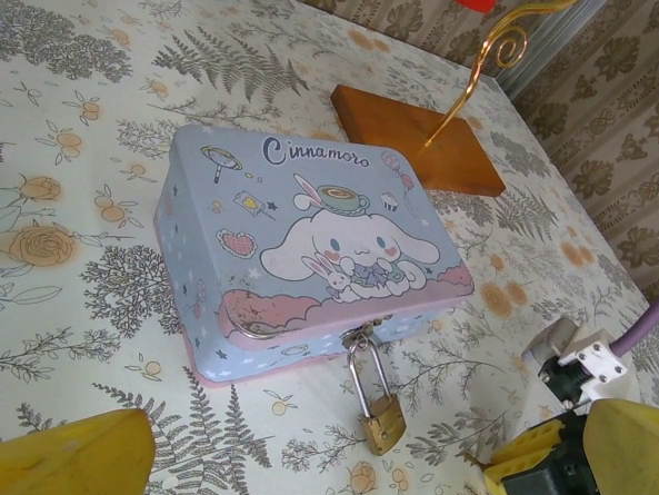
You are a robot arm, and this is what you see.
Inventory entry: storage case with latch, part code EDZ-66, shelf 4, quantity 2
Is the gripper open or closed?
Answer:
Open
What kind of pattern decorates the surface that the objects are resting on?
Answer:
Flowers and leaves
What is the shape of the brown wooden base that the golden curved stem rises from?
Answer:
Rectangular
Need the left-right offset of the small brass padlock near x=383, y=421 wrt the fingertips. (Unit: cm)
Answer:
right 1.3
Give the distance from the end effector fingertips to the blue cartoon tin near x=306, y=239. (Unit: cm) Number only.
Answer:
15.2
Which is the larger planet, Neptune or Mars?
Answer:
Neptune
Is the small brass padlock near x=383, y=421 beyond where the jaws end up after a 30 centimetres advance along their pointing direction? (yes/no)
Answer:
no
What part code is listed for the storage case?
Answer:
EDZ-66
